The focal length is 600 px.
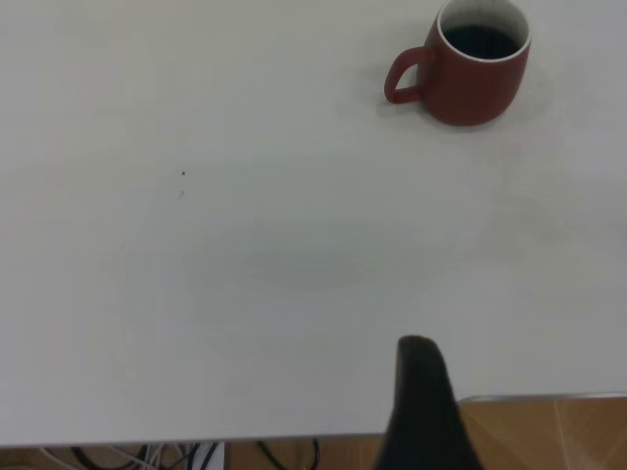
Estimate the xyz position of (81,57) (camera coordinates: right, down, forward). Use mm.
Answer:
(-241, -187, 613)

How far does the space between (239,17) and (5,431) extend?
44.6 centimetres

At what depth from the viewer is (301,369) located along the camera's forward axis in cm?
46.8

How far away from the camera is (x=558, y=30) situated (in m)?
0.619

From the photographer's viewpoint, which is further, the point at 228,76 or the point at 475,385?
the point at 228,76

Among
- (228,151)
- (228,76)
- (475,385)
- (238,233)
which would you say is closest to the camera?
(475,385)

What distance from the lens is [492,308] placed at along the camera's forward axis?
1.601ft

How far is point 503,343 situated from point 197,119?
343 millimetres

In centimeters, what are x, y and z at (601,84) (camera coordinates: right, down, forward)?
(27.2, -15.3, 58.8)

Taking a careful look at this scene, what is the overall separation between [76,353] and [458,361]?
29.9 centimetres

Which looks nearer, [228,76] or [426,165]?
[426,165]

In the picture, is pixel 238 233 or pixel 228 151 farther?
pixel 228 151

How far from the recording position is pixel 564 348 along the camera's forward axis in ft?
1.552

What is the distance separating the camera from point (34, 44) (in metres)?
0.621

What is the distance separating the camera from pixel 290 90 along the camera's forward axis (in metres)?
0.591

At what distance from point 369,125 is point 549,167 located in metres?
0.167

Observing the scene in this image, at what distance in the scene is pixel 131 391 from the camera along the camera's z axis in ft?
1.520

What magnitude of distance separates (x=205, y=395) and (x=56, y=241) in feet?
0.629

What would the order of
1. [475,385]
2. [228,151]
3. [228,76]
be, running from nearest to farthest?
1. [475,385]
2. [228,151]
3. [228,76]

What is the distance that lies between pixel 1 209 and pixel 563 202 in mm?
496

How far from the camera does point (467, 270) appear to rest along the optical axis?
0.503m

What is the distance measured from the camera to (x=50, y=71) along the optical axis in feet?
1.984

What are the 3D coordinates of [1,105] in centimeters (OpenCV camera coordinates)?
(-30.9, -13.3, 58.7)
